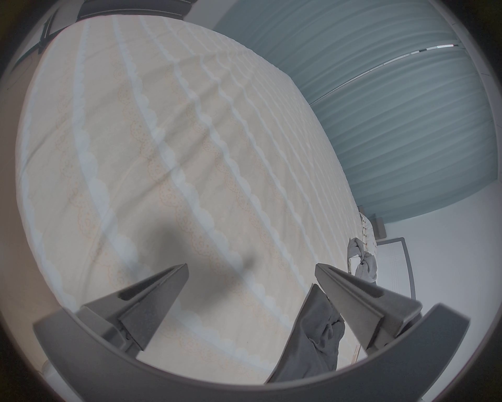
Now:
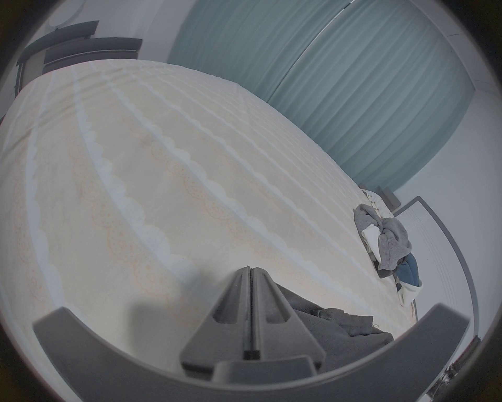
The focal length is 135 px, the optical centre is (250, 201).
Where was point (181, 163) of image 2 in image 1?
[299, 225]
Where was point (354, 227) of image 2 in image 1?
[346, 253]
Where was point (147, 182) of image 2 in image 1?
[292, 242]
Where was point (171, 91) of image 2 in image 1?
[272, 121]
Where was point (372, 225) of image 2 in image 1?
[357, 256]
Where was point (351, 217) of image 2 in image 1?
[347, 245]
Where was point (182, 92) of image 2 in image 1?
[278, 121]
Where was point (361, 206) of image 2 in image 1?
[355, 239]
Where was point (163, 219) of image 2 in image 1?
[298, 260]
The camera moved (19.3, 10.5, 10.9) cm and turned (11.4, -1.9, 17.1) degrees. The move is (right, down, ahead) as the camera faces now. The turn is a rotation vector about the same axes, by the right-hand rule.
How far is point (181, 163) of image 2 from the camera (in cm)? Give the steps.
Same point in image 1: (299, 225)
Lens distortion: too large to triangulate
Depth: about 13.1 cm
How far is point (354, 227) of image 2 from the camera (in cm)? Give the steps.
Same point in image 1: (346, 253)
Lens distortion: too large to triangulate
Depth: about 31.0 cm
